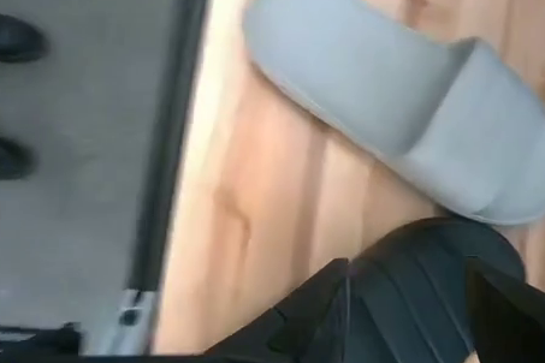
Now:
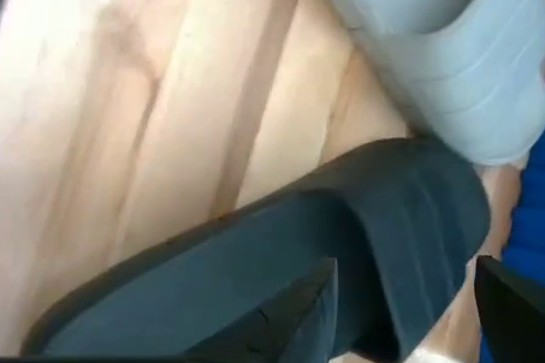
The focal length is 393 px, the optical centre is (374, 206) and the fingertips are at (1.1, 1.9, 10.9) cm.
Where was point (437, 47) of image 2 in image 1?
[413, 161]
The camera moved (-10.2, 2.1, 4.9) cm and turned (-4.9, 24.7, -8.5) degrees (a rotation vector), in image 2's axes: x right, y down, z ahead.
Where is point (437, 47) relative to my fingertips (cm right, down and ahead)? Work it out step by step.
Match in image 1: (413, 161)
Lens distortion: small
With the camera's turn undone = (413, 161) rotated by (4.9, -24.7, 8.5) degrees = (248, 116)
Shift in x = 248 - 437 = -189 px
Pixels from centre = 248 - 374 = -126 px
Depth = (focal length * move right - pixels from centre * move ahead) / shift = (393 * (-10.2) - (-126) * 4.9) / (-189) = (-4008.6 - (-617.4)) / (-189) = -3391.2 / (-189) = 17.9 cm
Right of the camera = (x - centre x) * depth / focal length = (437 - 374) * 17.9 / 393 = 2.9 cm
Down from the camera = (y - centre y) * depth / focal length = (47 - 206) * 17.9 / 393 = -7.2 cm
Offset = (right, down, depth) - fingertips = (2.9, -7.2, 17.9) - (1.1, 1.9, 10.9) = (1.8, -9.1, 7.0) cm
Between the fingers? no
